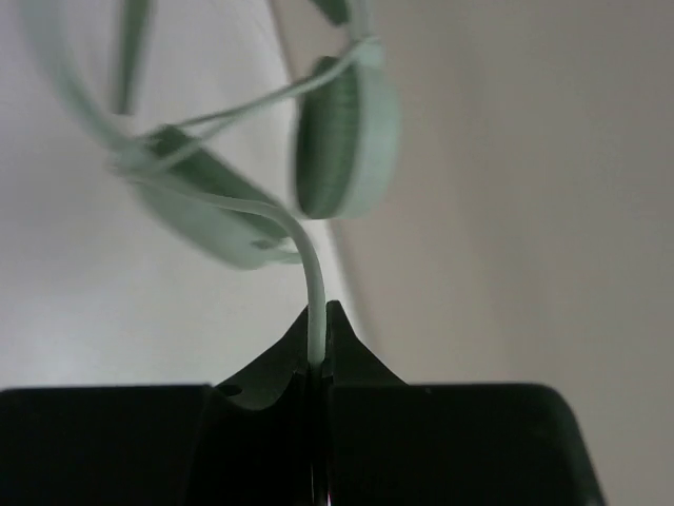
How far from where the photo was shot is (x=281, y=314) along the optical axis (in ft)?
1.856

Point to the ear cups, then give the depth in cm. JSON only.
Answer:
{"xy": [353, 138], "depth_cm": 24.0}

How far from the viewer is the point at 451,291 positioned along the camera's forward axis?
57.9cm

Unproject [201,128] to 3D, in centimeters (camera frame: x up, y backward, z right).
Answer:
(16.1, -52.2, -17.3)

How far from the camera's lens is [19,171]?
1.235 ft

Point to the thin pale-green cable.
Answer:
(313, 286)

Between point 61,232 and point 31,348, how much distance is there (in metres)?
0.108

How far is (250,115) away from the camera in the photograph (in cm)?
56.8

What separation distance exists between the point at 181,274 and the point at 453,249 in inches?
13.61

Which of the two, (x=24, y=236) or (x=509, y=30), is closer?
(x=24, y=236)

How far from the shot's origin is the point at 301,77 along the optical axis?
0.643m

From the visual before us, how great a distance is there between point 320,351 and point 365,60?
0.643ft

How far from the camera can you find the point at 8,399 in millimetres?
34

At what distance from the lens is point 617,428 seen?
48.5 cm

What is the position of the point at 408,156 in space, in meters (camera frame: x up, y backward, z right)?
(0.136, -0.568, 0.094)

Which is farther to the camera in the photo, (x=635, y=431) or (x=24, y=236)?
(x=635, y=431)

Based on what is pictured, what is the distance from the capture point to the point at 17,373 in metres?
0.352

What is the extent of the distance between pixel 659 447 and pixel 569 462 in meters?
0.586

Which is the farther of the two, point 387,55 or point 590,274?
point 387,55
